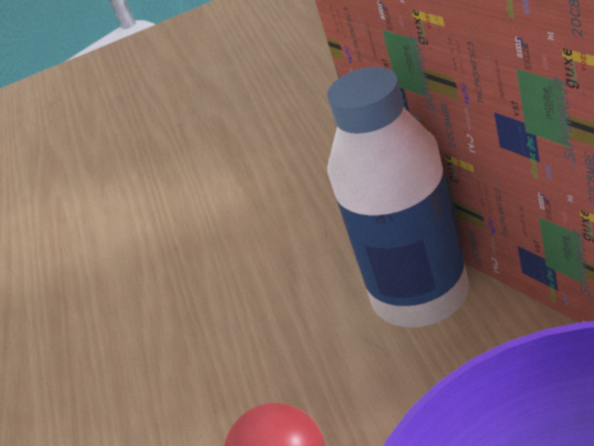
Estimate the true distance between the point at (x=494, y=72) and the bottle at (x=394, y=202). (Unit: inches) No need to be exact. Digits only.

3

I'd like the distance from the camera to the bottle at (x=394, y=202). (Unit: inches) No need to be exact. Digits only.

15

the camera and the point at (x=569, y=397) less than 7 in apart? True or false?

False.

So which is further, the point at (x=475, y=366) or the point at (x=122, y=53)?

point at (x=122, y=53)

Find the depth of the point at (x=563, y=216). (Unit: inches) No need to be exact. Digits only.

14

